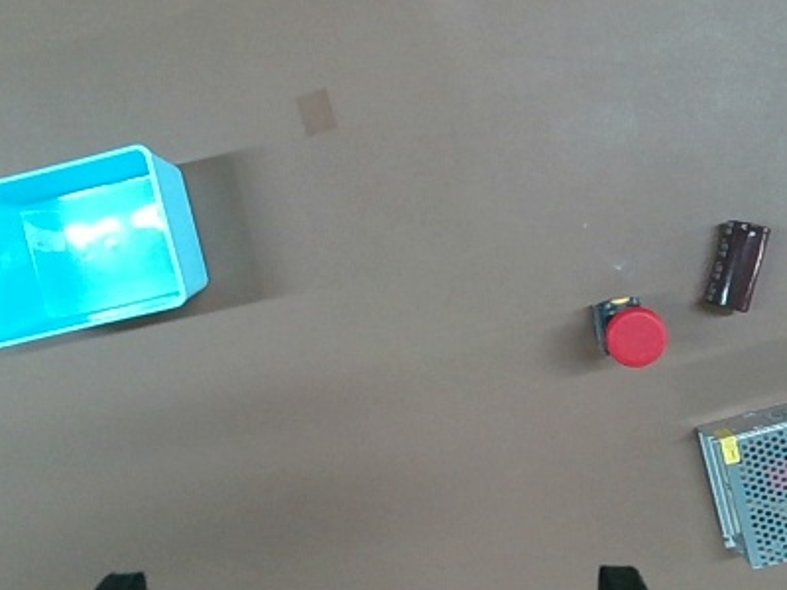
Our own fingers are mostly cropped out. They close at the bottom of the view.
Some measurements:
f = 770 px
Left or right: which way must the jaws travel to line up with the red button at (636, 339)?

right

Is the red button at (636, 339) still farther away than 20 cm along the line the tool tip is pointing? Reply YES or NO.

YES

